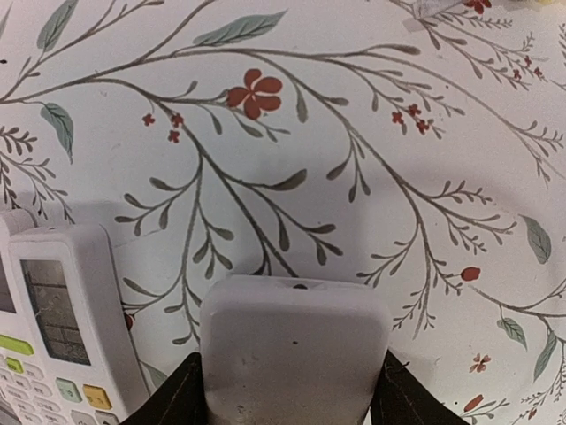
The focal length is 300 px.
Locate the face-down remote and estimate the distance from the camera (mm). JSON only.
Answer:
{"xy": [294, 345], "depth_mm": 72}

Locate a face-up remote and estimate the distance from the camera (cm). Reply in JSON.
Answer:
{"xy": [62, 332], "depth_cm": 7.7}

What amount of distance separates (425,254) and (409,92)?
2.01 inches

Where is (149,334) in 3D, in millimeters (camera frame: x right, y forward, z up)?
(-48, 95, -44)

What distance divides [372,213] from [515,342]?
0.092m

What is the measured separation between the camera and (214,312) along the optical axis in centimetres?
7.1

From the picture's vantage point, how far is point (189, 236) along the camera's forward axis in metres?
0.089

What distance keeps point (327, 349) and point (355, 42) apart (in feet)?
0.286

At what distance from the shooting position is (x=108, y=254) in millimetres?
90

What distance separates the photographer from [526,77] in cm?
7.9

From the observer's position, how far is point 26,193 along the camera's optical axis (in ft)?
0.289

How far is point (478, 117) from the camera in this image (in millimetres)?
82

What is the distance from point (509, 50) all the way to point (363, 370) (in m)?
0.119

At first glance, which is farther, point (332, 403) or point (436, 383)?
point (436, 383)

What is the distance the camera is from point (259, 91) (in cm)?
8.3

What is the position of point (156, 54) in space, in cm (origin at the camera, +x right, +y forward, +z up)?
(-4.0, 8.1, 4.9)

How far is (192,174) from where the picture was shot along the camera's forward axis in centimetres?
8.7

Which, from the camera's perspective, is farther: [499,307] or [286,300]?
[499,307]
